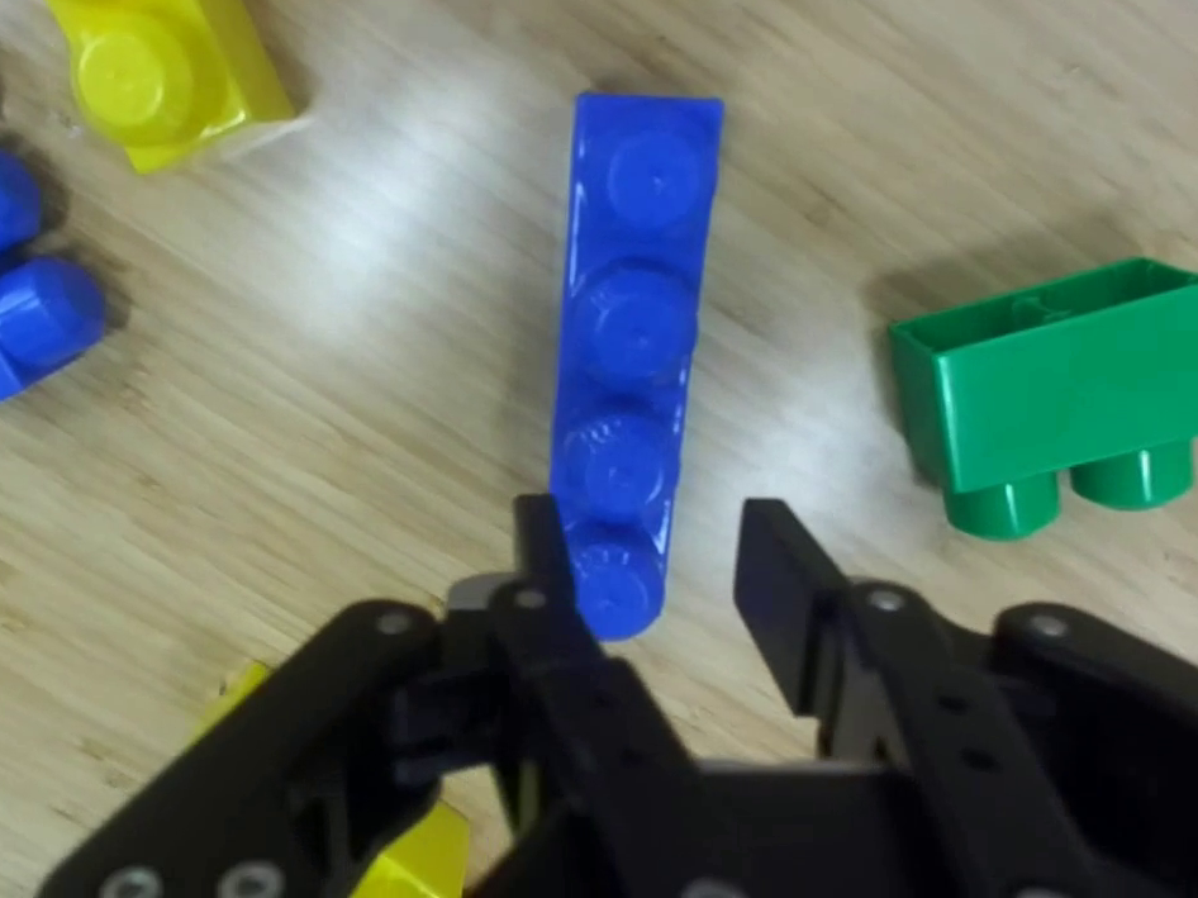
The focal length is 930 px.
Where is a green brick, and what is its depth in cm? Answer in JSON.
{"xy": [1060, 376], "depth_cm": 21.8}
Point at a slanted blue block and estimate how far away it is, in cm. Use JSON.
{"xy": [643, 136], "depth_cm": 18.4}
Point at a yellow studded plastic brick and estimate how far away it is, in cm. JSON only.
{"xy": [176, 82], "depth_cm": 19.1}
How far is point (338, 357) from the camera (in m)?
0.265
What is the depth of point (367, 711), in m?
0.105
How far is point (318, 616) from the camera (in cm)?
29.5
